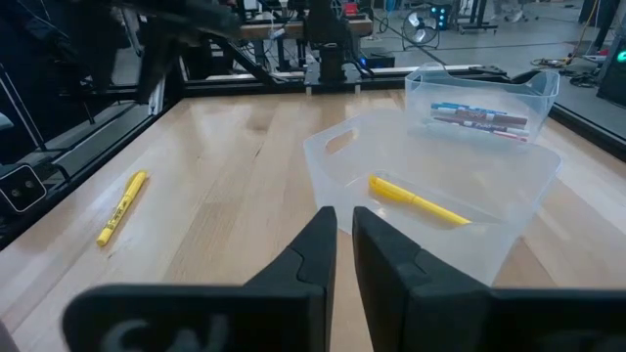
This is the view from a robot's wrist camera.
(1) Work out how far the surface at (237, 146) is from the camera's viewpoint. (in centimetres)
Solution: 51.3 centimeters
(2) please estimate depth for the surface at (220, 79)
(in centimetres)
Solution: 80.5 centimeters
(3) Tell me the distance between the camera and the surface at (25, 94). (in centimetres)
Solution: 60.8 centimeters
(4) How far away does the surface at (195, 267) sit from the point where this was shot (centimetres)?
Solution: 28.7 centimeters
